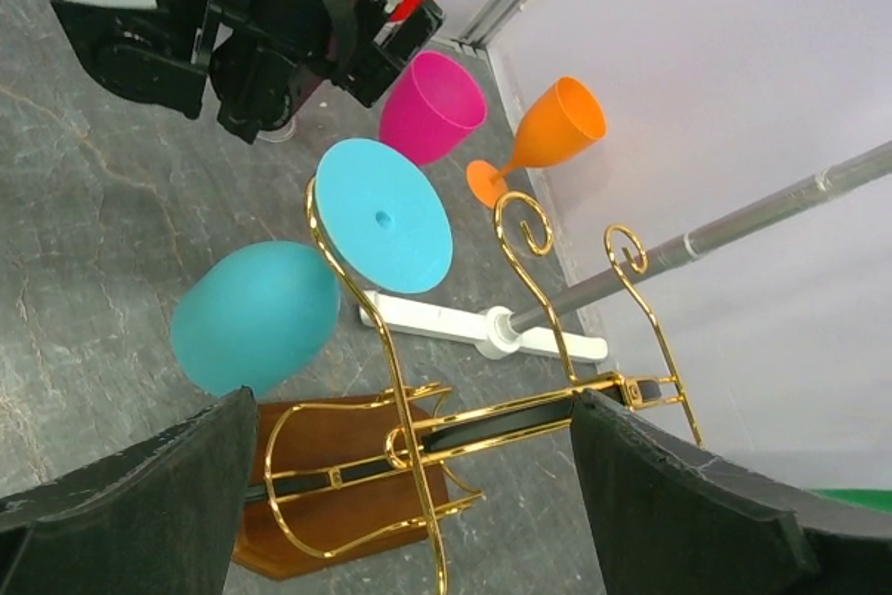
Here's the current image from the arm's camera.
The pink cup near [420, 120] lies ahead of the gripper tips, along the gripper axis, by 15 in.
